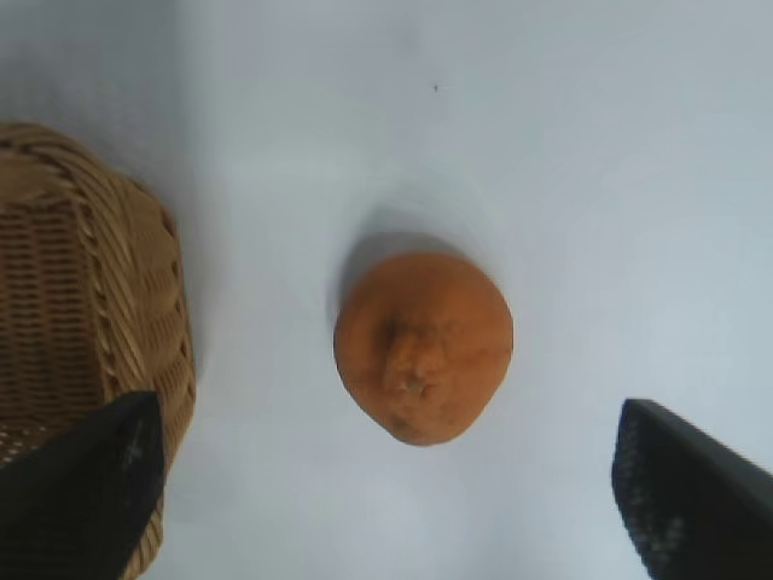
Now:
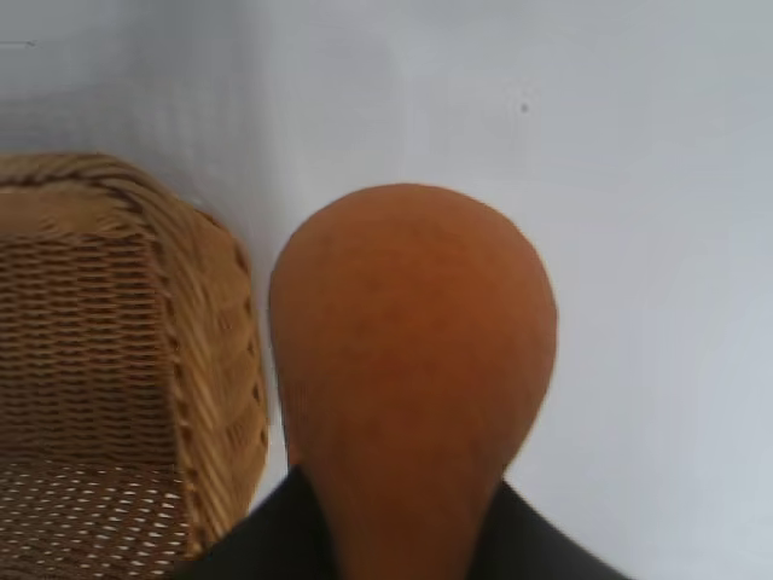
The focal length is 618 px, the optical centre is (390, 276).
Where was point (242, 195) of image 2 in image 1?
[166, 166]
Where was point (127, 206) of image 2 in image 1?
[57, 171]
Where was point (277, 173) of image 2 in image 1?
[200, 146]
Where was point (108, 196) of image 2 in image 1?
[38, 163]
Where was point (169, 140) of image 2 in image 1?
[94, 112]
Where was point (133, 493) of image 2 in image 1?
hidden
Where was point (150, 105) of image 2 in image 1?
[74, 77]
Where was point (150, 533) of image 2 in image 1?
hidden
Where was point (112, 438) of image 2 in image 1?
[37, 399]
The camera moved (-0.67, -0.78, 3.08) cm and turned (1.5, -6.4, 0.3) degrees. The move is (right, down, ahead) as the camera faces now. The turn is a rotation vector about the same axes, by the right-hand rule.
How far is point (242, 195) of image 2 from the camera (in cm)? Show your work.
Match in image 1: (166, 166)
Lens distortion: small
Without the rotation = (166, 166) rotated by (-1.5, 6.4, -0.3) degrees = (242, 187)
Shift in y = 187 - 195 = -8 px, too small to triangulate
Depth by eye ≈ 29.9 cm
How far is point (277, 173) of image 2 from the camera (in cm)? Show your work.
Match in image 1: (200, 146)
Lens distortion: small
Without the rotation = (200, 146) rotated by (-1.5, 6.4, -0.3) degrees = (273, 167)
Shift in y = 167 - 173 = -6 px, too small to triangulate
Depth by eye ≈ 29.2 cm
